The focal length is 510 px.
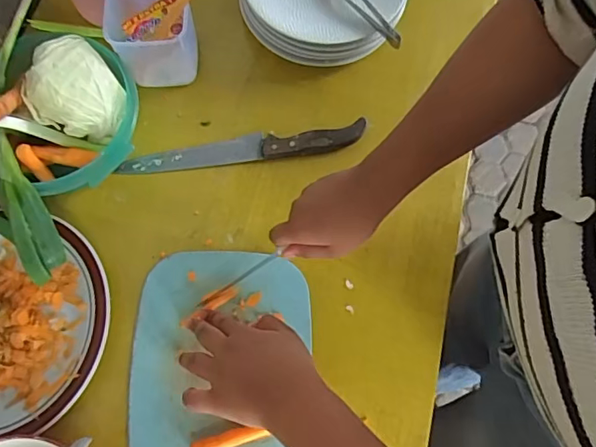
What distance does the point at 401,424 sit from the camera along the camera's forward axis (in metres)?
0.524

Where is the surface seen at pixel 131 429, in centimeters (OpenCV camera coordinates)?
(-16.7, 20.5, 51.3)

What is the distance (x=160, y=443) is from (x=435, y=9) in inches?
24.18

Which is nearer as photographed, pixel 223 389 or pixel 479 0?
pixel 223 389

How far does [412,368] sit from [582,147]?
1.148ft

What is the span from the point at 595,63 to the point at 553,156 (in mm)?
52

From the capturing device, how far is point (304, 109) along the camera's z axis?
0.634 m

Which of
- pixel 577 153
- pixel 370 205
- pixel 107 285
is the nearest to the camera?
pixel 577 153

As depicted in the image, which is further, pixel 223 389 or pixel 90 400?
pixel 90 400

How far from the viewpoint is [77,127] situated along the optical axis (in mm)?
517

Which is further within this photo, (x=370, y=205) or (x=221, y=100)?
(x=221, y=100)

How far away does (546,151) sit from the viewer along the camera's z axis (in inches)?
11.22

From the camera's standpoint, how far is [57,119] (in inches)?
20.29

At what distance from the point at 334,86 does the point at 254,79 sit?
102 millimetres

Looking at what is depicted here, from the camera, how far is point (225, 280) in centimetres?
55.8

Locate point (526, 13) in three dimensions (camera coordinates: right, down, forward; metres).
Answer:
(0.178, -0.165, 0.396)

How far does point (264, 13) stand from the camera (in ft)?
1.897

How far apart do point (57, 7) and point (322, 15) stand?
1.187 ft

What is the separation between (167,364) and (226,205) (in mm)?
182

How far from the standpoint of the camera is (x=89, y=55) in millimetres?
526

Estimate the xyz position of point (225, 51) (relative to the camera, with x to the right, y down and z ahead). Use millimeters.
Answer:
(-94, -225, 644)

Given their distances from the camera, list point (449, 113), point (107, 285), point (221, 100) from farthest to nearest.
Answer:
point (221, 100), point (107, 285), point (449, 113)

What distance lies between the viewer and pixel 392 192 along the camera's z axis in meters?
0.465
